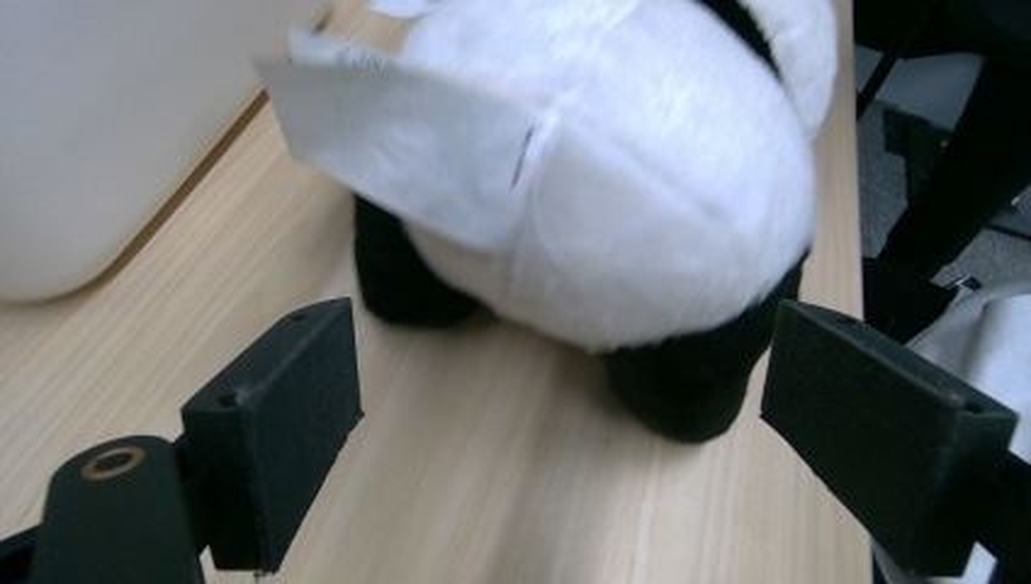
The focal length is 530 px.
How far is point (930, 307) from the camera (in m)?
0.381
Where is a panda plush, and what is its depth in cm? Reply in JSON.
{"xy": [628, 239], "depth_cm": 12.7}
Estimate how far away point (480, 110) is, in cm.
12.1
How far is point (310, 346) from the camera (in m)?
0.075
